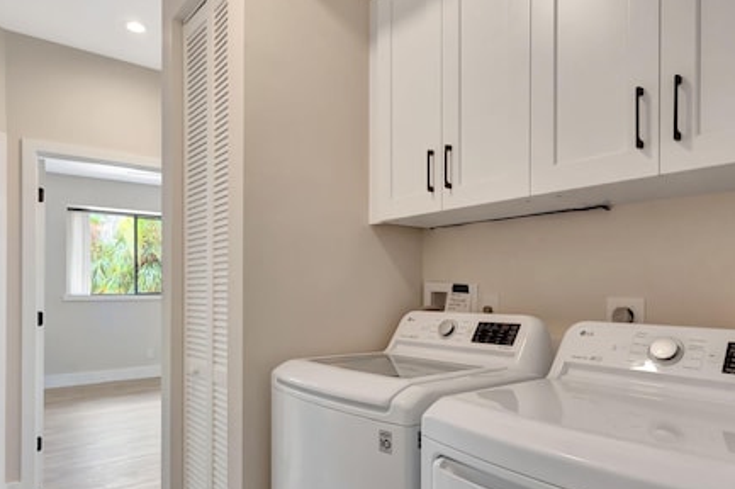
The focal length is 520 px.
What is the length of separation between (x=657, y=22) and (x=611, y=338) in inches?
30.5

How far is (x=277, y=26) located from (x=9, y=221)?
2.03m

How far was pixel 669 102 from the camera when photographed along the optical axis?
3.92 feet

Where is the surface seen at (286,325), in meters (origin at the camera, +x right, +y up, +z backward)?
(-0.28, -0.28, -1.78)

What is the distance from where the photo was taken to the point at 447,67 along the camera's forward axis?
175 centimetres

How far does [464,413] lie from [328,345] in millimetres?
880

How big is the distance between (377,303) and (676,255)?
1030 millimetres

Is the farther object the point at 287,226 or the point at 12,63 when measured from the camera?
the point at 12,63

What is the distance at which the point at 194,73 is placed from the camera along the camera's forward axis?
2332mm

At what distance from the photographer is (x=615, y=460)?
792 mm

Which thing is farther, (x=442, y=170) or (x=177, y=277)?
(x=177, y=277)

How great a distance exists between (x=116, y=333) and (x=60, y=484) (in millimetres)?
3391

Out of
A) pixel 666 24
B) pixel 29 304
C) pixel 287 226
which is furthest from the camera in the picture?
pixel 29 304

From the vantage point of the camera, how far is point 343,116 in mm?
1990

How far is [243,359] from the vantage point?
168cm

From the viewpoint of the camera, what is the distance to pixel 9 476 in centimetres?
277

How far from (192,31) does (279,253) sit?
4.00 ft

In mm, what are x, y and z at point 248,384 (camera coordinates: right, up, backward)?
(-389, -461, -1683)

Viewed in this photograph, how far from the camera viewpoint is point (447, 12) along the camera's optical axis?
1754mm

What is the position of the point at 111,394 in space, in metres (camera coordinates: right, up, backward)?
(-2.69, -1.59, -5.41)

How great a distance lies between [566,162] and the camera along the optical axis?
1400mm

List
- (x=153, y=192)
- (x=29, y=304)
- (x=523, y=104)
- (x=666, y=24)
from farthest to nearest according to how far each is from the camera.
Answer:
(x=153, y=192) → (x=29, y=304) → (x=523, y=104) → (x=666, y=24)

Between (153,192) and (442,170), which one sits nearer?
(442,170)
